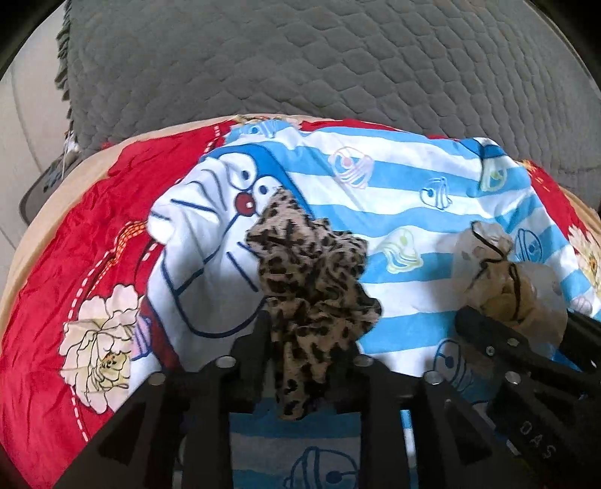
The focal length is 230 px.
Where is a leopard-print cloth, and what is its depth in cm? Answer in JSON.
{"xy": [312, 271], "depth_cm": 9.6}
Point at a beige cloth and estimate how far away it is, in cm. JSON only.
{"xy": [496, 271], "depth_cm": 9.6}
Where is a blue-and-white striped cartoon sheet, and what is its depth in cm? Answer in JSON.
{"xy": [413, 211], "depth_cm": 17.1}
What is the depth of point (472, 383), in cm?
9.2
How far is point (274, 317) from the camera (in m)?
0.095
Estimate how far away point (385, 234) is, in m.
0.160
